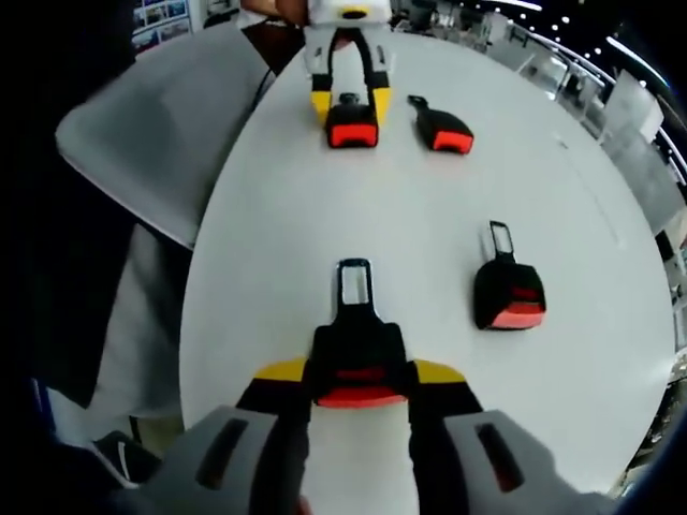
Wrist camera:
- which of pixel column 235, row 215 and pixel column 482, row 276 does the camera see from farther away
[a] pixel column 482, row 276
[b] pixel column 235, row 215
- b
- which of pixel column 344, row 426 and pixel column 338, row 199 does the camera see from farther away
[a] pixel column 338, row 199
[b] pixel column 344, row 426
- a
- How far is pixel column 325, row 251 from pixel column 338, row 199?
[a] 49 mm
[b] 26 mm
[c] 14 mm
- a
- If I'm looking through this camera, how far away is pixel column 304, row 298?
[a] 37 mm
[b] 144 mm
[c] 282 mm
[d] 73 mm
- b
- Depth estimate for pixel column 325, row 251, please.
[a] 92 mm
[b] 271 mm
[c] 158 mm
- c
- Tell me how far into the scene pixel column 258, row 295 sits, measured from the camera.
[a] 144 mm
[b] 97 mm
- a
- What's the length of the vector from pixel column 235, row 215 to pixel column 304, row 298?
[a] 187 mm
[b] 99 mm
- b
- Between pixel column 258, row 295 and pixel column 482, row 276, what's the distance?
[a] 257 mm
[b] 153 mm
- b
